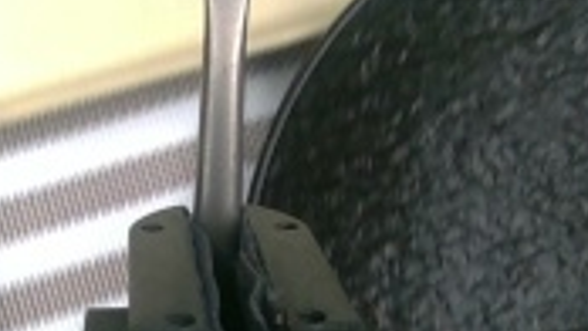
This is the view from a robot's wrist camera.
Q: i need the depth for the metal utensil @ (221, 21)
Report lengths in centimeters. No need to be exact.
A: approx. 10 centimeters
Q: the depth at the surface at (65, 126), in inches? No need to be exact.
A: approx. 7 inches
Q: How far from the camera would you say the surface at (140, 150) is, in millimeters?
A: approx. 195 millimeters
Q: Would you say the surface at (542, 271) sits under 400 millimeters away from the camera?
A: yes
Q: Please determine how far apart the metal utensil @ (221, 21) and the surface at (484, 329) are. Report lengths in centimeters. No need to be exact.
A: approx. 14 centimeters
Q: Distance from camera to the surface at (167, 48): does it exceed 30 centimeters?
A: no
